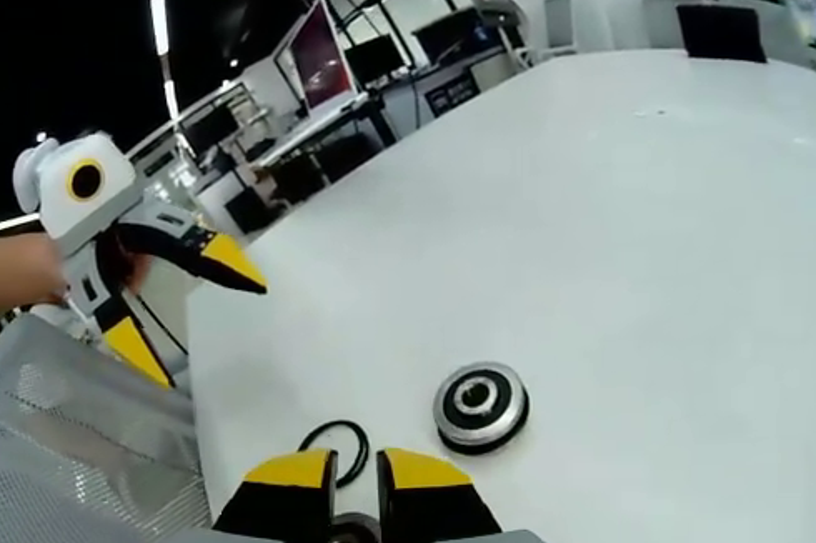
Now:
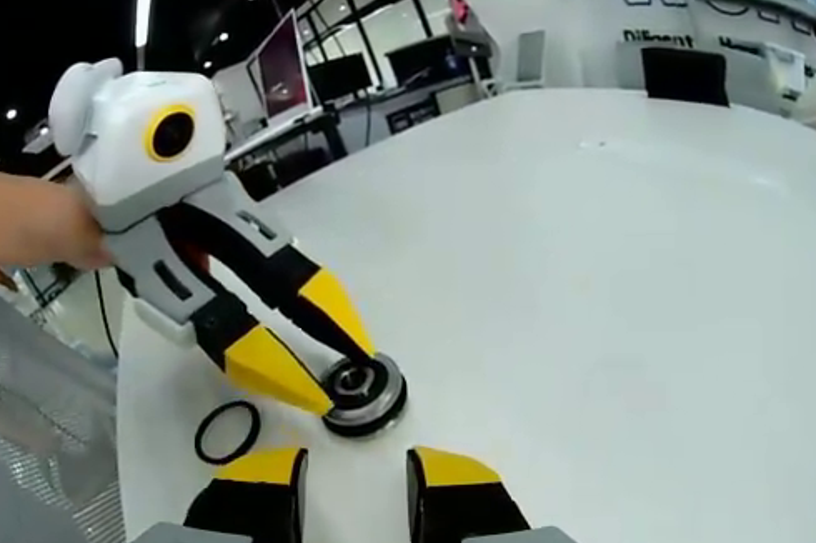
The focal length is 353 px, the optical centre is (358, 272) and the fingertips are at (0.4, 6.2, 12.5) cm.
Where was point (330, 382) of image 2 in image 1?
[446, 402]
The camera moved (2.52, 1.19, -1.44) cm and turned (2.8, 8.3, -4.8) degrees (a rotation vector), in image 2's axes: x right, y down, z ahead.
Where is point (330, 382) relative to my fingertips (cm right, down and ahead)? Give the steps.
Same point in image 1: (446, 402)
Lens distortion: too large to triangulate
Estimated depth ≈ 15.8 cm
Right of the camera ≈ -1.3 cm
Down from the camera ≈ 5.1 cm
From the fingertips = (right, down, depth) - fingertips = (-1.3, 5.1, 15.8) - (0.4, 6.2, 12.5) = (-1.7, -1.1, 3.3) cm
Between the fingers? no
